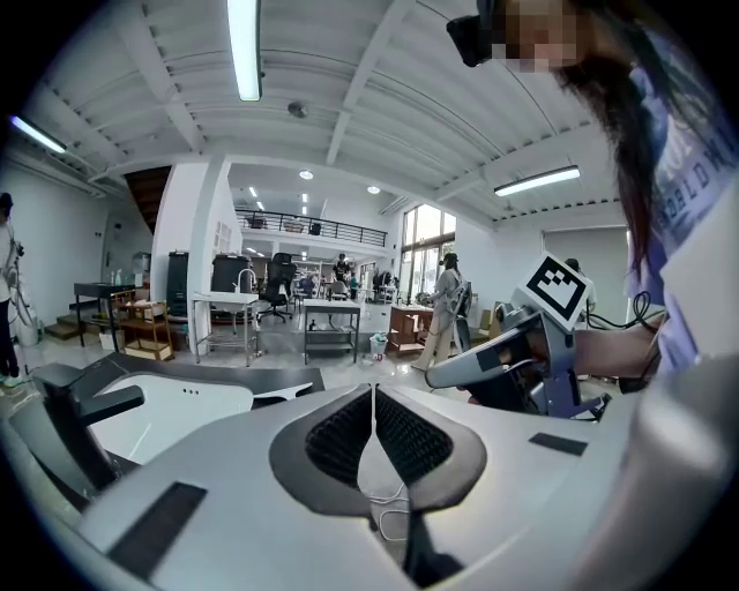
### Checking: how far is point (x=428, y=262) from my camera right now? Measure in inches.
Around 203.3 in

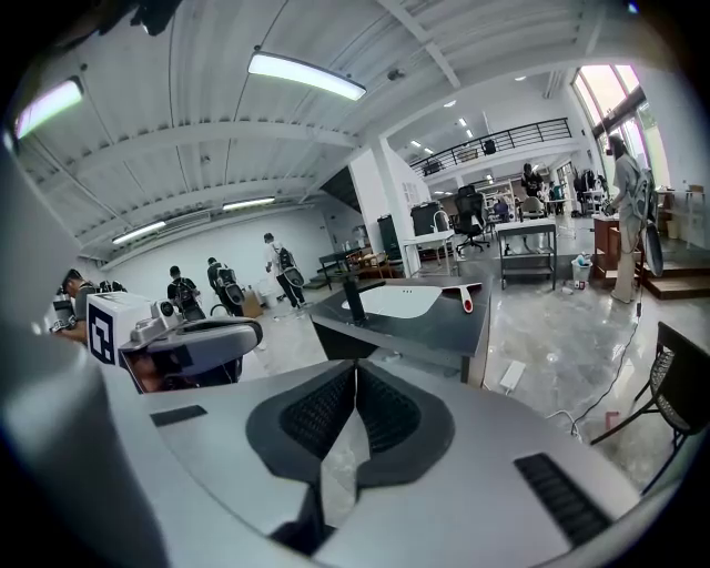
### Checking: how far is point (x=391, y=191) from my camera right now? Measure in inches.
Around 100.6 in

